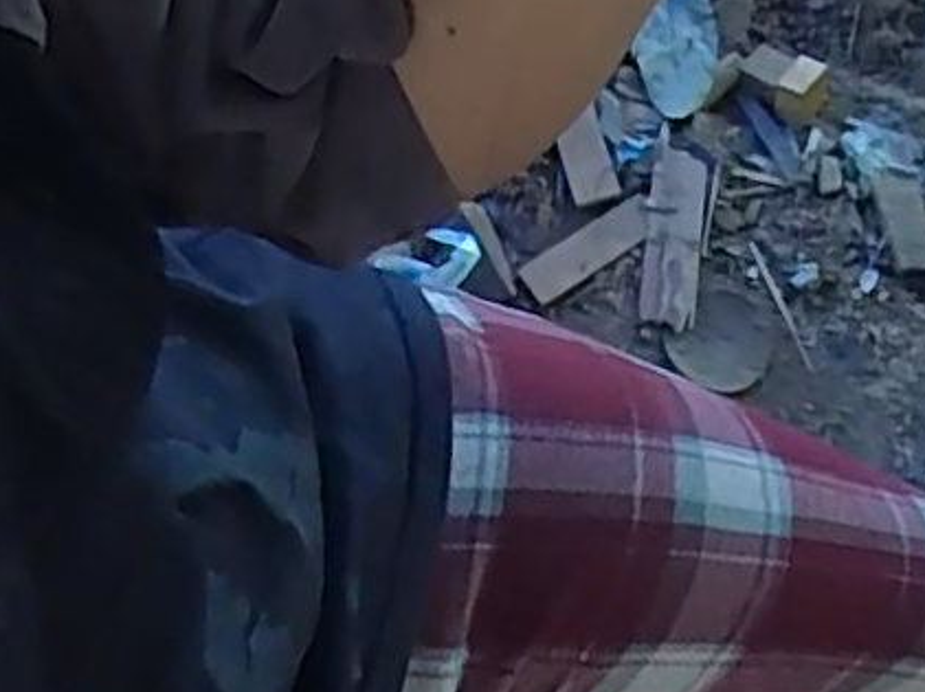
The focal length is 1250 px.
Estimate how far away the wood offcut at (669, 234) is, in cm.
116.6
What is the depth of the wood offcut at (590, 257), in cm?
115.3
